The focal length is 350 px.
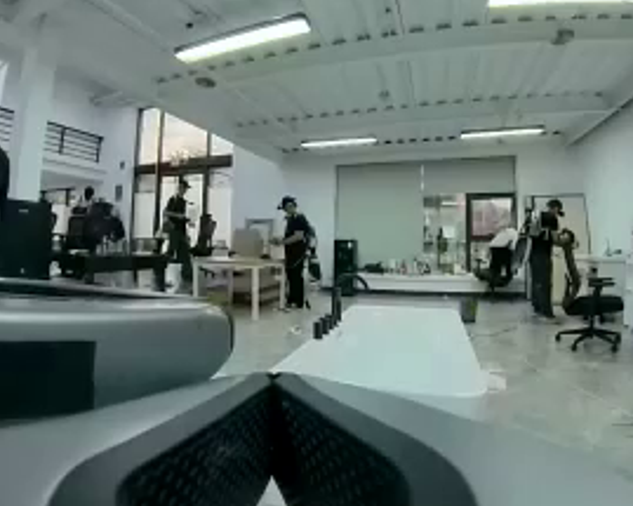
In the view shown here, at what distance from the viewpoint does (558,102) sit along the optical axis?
13.069ft

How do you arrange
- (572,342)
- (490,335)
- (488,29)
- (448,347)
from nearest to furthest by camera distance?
1. (448,347)
2. (488,29)
3. (572,342)
4. (490,335)

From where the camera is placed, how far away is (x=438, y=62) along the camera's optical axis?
336.1 cm

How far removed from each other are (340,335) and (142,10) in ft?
9.588

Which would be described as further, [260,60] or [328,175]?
[328,175]

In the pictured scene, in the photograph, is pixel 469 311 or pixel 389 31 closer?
pixel 389 31

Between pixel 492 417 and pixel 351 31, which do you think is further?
pixel 351 31

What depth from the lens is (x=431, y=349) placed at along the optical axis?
1552 millimetres

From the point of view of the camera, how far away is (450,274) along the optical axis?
18.783 ft

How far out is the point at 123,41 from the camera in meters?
2.721

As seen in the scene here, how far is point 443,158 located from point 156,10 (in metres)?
4.666

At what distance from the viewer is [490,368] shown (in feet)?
9.072

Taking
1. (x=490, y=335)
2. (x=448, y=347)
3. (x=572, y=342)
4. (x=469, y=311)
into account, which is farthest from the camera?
(x=469, y=311)

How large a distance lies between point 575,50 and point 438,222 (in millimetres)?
3248

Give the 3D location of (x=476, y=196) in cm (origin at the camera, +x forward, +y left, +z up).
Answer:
(547.7, -259.1, 87.4)

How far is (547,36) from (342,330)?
9.472ft

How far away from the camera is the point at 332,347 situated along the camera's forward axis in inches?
62.33

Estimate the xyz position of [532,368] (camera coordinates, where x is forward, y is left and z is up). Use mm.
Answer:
(2685, -1781, -965)

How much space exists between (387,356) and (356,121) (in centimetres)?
417.1

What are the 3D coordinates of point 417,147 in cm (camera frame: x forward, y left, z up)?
(556.0, -167.3, 170.4)

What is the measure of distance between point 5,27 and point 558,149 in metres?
7.140

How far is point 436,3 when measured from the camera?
2.372 m

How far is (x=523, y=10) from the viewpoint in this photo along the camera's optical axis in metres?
2.328
